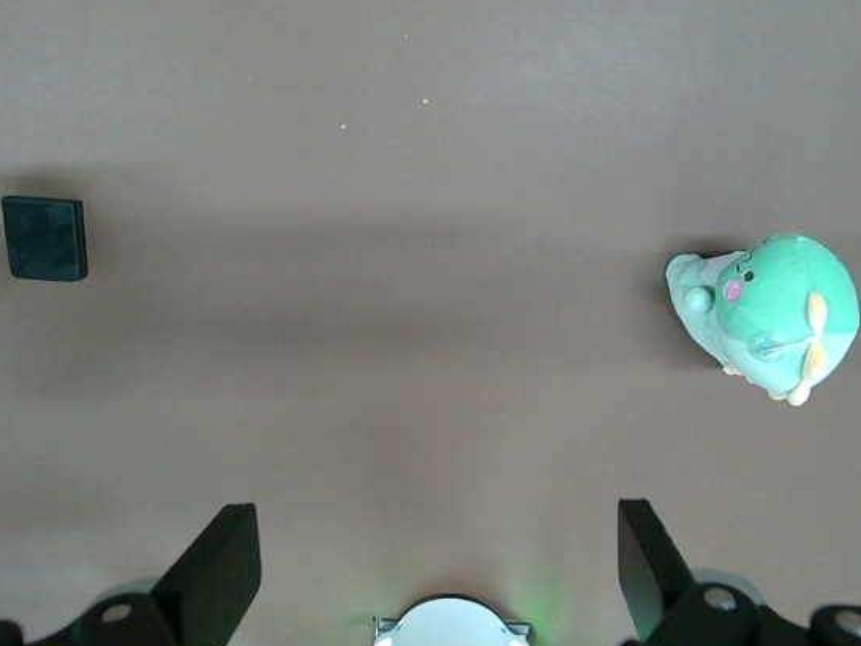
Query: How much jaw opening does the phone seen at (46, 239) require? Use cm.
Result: 7.8 centimeters
